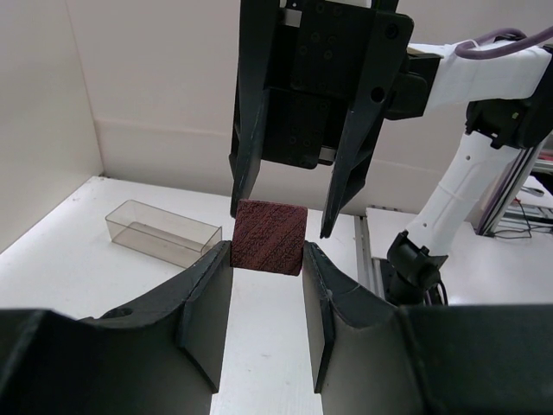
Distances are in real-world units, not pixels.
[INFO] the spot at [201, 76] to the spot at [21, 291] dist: 55.2 cm
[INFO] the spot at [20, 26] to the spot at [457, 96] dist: 73.8 cm
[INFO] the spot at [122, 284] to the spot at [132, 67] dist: 48.9 cm
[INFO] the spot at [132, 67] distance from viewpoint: 76.8 cm
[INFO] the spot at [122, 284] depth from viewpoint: 61.8 cm
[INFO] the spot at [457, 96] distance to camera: 35.2 cm
